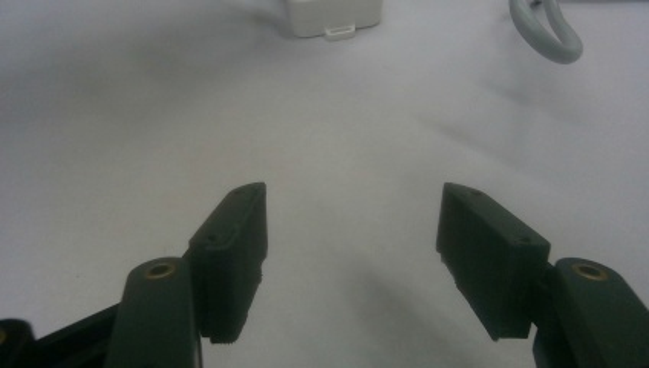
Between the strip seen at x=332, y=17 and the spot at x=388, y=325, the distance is 8 inches.
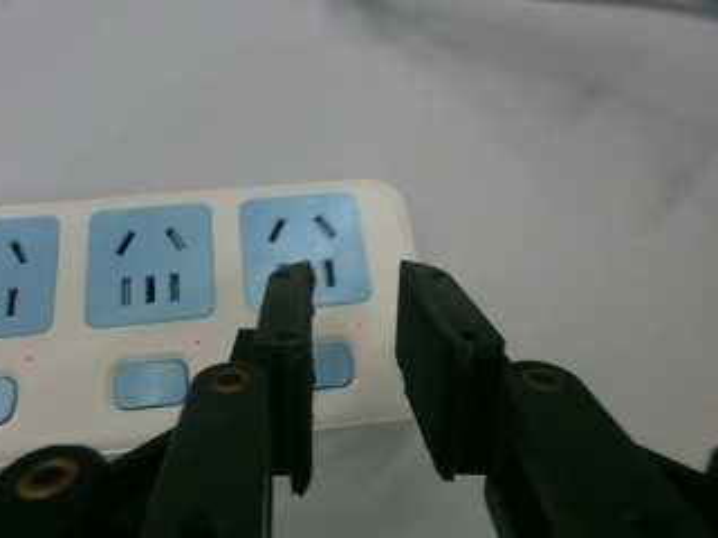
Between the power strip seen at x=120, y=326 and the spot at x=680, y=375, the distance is 7 inches.
